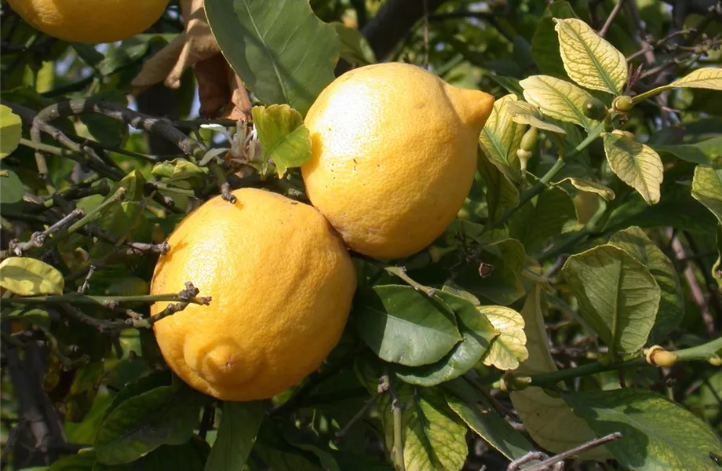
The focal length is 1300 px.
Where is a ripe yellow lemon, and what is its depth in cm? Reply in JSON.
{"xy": [253, 295], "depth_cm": 44.2}
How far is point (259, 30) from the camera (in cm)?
50.1
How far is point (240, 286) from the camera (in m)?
0.44
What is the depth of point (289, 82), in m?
0.50
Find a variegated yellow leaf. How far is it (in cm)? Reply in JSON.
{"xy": [503, 140], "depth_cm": 51.0}
